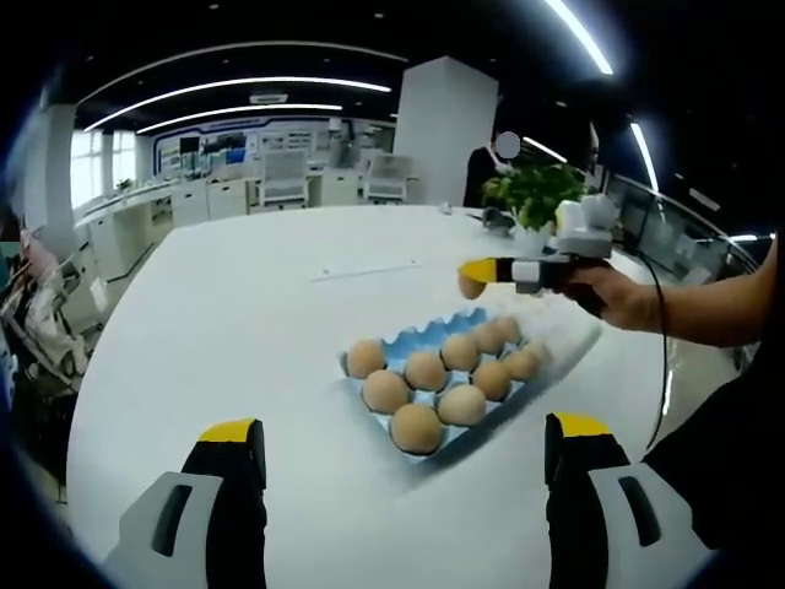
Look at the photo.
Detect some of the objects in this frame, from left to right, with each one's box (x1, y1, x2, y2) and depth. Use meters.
1. white cabinet: [207, 179, 249, 220], 1.870 m
2. white office chair: [259, 150, 308, 209], 2.074 m
3. white cabinet: [320, 169, 361, 206], 2.412 m
4. blue egg tray: [340, 308, 527, 463], 0.336 m
5. white office chair: [363, 153, 412, 204], 2.603 m
6. green potted plant: [483, 163, 586, 255], 0.701 m

